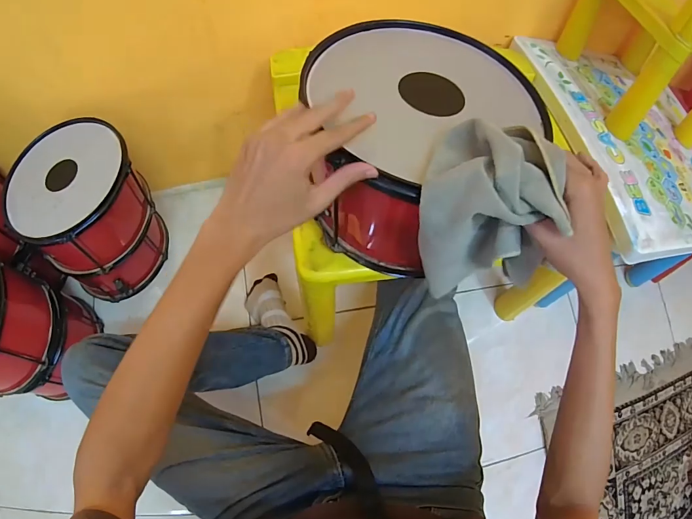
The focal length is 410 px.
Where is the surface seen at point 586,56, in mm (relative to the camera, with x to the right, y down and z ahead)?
(535, -459, 688)

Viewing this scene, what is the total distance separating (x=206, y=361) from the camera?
2.007 feet

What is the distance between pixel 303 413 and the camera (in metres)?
0.852

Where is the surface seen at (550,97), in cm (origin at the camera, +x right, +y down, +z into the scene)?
(39.3, -31.5, 65.4)

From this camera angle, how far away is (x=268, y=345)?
70.4 cm

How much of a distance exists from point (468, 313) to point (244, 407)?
547 millimetres

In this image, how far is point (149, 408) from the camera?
0.265 m

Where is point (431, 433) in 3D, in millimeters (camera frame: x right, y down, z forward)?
(113, 215, 467)

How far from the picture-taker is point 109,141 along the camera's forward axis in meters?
0.609

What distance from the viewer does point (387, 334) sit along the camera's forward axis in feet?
2.012

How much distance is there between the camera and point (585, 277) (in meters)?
0.293

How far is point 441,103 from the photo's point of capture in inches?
15.19

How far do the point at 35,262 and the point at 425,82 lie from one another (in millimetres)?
876

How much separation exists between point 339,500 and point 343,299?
1.662 feet

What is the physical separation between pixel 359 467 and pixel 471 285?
58.4cm

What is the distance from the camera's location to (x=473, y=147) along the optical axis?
331mm
